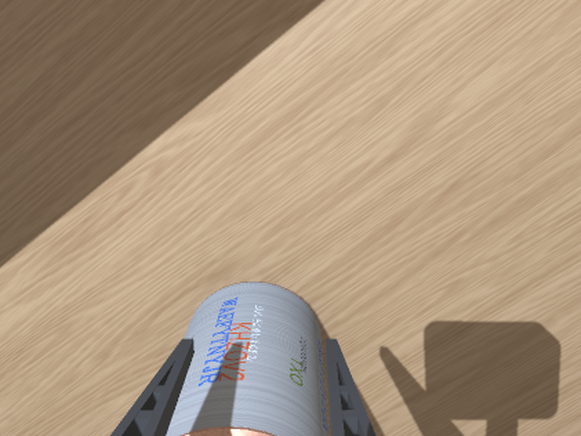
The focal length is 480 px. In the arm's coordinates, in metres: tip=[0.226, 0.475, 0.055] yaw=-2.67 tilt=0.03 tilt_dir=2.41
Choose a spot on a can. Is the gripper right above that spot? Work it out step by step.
Can: at (251, 384)
Going straight down, the gripper lands at: (273, 238)
Offset right in the image: about -0.004 m
Offset up in the image: about -0.024 m
Image right, in the arm's axes = (cos(yaw), sin(yaw)) = (cos(-2.67), sin(-2.67)) = (-0.891, -0.454)
Image up, in the arm's axes = (-sin(yaw), cos(yaw)) = (0.454, -0.891)
Move = offset right * image right + offset up * image up = -0.004 * (-0.891, -0.454) + (-0.024) * (0.454, -0.891) = (-0.007, 0.023) m
New position = tip + move = (0.226, 0.475) + (-0.007, 0.023) = (0.219, 0.498) m
Distance to move = sqrt((-0.007)^2 + 0.023^2) = 0.024 m
Lined up (within 0.02 m)? 0.024 >= 0.02, so no
